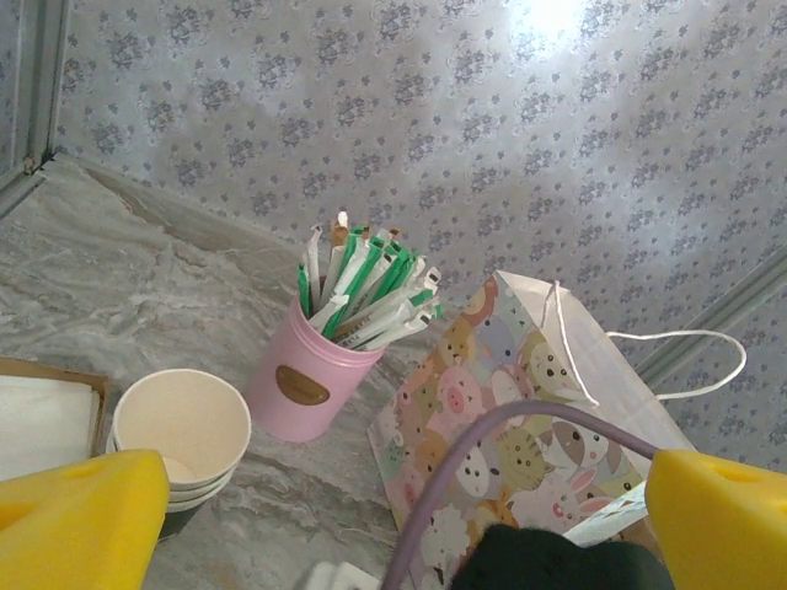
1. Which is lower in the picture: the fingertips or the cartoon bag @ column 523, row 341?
the fingertips
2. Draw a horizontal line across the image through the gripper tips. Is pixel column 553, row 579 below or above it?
below
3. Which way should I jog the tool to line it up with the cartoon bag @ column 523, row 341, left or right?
right
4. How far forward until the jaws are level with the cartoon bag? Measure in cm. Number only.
28.7
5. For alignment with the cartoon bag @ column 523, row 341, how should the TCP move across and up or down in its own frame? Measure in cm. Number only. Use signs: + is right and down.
10.1, 14.0
